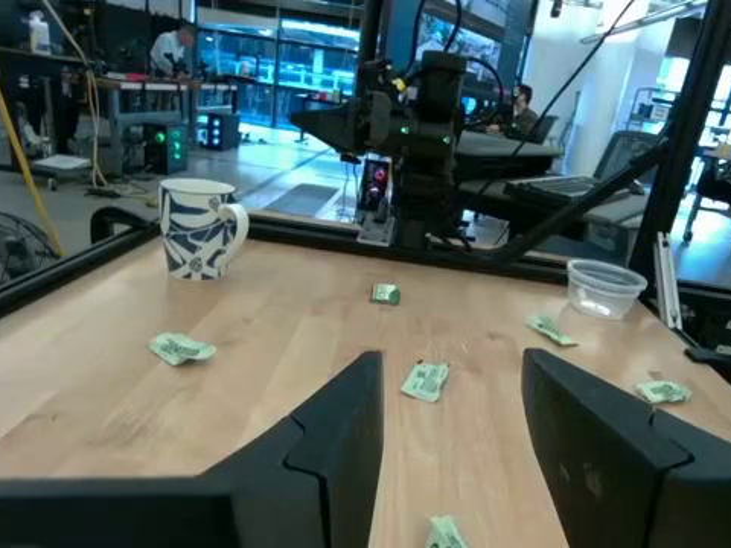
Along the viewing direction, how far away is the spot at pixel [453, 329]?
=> 553 mm.
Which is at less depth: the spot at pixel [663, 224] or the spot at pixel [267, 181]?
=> The spot at pixel [663, 224].
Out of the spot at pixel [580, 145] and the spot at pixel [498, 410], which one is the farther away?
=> The spot at pixel [580, 145].
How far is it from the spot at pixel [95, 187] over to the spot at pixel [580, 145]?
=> 4074 mm.
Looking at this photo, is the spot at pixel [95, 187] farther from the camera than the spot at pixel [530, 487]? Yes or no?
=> Yes.
